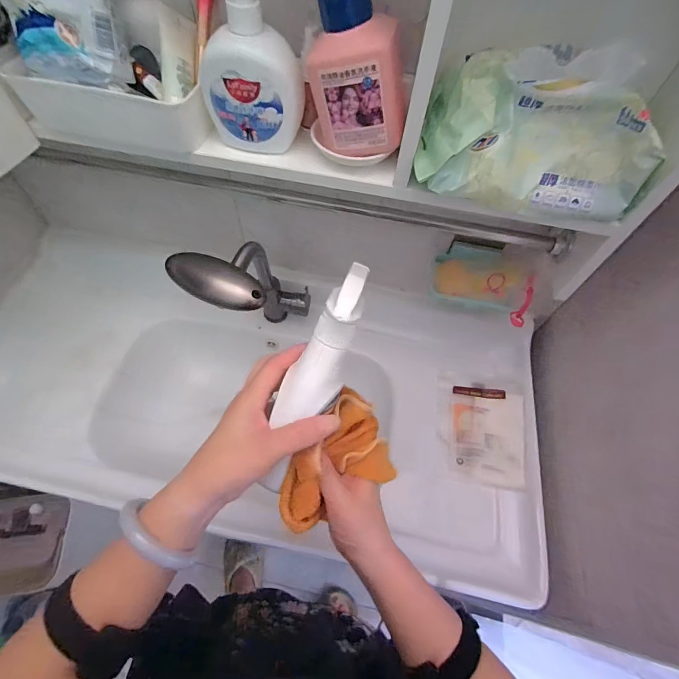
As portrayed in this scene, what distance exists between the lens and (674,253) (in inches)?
17.23

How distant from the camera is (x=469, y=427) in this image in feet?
2.083

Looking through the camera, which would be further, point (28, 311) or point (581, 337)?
point (28, 311)

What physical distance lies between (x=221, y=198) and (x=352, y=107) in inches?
13.32

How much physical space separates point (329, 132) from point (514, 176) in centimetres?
19.1

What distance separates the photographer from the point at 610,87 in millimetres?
310

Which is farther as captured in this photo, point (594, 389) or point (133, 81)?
point (594, 389)

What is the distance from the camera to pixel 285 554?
119.9 cm

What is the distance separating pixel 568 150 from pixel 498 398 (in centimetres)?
43.2

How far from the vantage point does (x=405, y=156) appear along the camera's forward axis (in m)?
0.360

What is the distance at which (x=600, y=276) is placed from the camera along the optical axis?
1.822 ft

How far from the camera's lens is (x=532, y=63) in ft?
1.014

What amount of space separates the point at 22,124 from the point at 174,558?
1.600 feet

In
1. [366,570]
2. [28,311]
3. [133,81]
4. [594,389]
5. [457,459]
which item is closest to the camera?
[366,570]

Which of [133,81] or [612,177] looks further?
[133,81]

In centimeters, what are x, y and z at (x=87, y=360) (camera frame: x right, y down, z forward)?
(-48.5, 4.2, 68.6)

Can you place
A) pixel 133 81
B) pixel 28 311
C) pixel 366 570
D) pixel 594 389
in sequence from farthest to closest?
pixel 28 311
pixel 594 389
pixel 133 81
pixel 366 570

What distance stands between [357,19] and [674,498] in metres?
0.559

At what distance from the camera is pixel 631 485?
1.427ft

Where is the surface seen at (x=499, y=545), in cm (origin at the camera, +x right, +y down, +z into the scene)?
(24.4, 31.3, 54.7)

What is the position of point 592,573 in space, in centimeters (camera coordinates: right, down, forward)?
(32.5, 30.1, 46.4)

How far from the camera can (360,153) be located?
1.264 ft

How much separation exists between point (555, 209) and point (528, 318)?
14.60 inches
